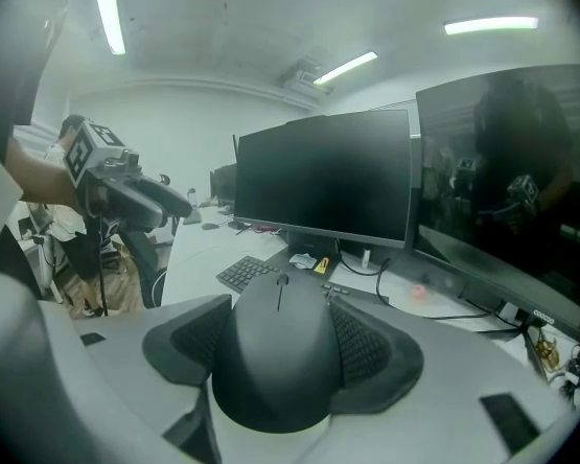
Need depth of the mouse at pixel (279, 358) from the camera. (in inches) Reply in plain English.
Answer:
In camera coordinates, the mouse at pixel (279, 358) has a depth of 2.4 inches.
